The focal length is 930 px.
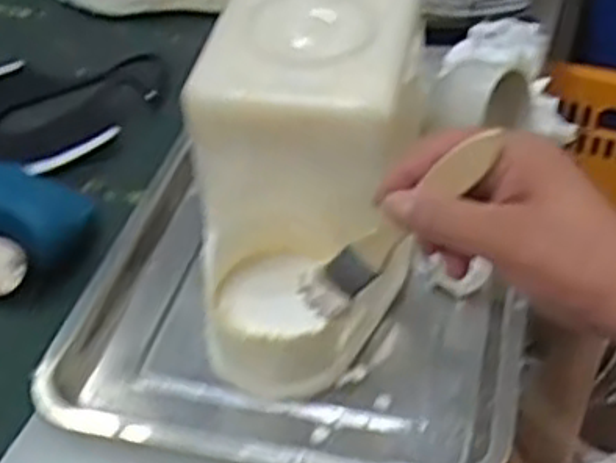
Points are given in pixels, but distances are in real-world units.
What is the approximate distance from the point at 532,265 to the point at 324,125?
184mm

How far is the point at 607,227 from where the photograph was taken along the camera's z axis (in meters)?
0.40

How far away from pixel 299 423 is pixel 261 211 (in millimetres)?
132

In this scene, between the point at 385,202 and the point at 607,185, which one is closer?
the point at 385,202

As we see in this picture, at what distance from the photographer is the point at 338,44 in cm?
58.3

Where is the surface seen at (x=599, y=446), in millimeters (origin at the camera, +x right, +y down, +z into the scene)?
(308, 227, 969)

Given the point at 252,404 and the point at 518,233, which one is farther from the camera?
the point at 252,404

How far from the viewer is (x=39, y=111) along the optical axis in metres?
0.92

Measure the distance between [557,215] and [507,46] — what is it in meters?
0.47

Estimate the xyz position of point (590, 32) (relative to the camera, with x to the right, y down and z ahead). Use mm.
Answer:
(346, -244, 1116)

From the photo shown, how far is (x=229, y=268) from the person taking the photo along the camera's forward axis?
1.923ft

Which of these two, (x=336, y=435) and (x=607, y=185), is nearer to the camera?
(x=336, y=435)

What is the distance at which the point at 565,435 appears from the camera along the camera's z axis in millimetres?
970

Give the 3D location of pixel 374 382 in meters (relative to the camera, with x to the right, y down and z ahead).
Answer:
(0.043, 0.097, 0.595)

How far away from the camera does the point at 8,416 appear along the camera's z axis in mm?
645

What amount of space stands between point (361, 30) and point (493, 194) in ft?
0.73

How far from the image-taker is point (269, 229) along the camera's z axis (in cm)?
57.5

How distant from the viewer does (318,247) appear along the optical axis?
577 millimetres

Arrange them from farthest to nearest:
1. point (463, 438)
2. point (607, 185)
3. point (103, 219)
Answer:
point (607, 185) → point (103, 219) → point (463, 438)

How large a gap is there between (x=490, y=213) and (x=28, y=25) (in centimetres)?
80.4

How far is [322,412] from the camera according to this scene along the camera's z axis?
0.57 meters

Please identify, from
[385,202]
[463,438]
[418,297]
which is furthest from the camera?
[418,297]

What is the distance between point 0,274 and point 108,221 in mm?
110
